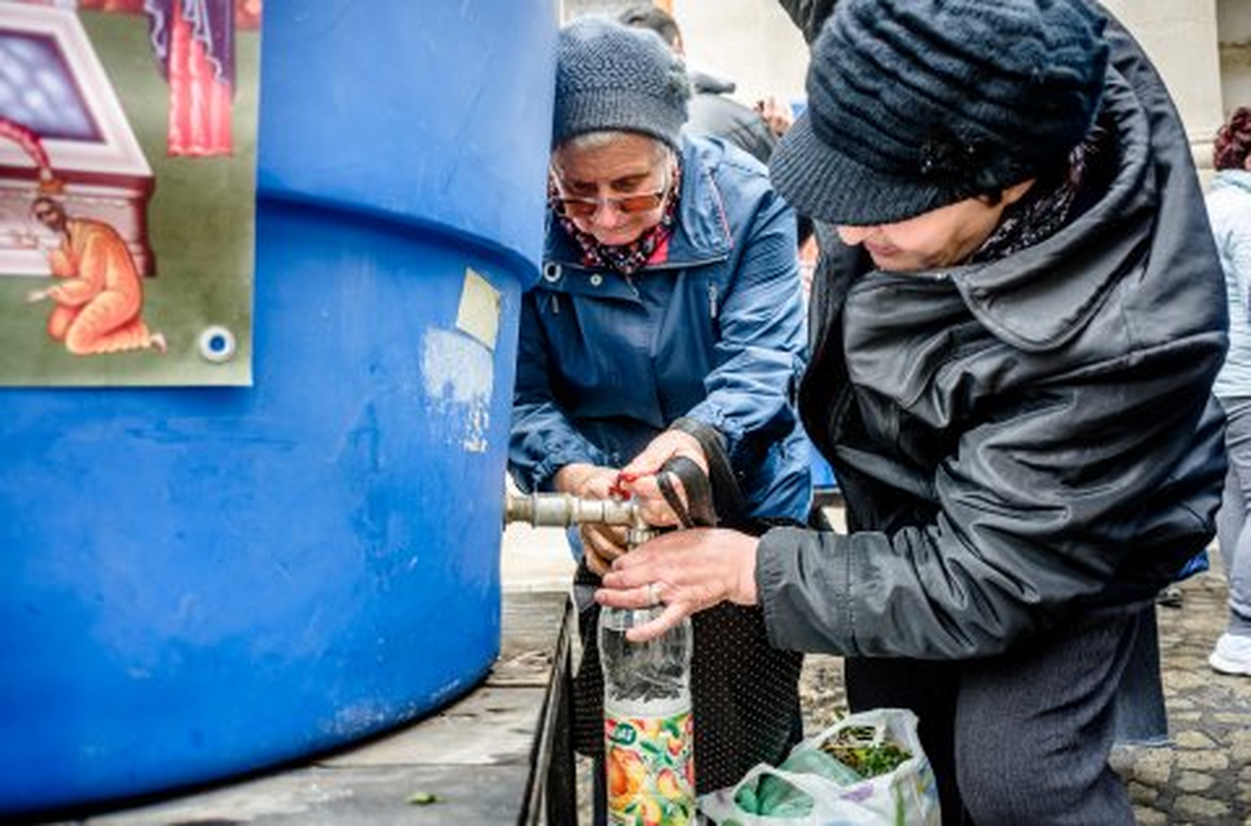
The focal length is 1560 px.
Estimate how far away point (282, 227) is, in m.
1.53
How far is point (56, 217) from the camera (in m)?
1.42
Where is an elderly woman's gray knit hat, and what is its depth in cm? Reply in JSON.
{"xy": [616, 82], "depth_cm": 217.5}
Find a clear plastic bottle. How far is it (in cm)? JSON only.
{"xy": [647, 723], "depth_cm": 200.9}
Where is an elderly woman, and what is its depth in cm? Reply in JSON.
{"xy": [665, 358], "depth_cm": 240.1}
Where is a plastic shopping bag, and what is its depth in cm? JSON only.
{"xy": [837, 780], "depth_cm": 203.9}
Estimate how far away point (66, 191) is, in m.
1.42
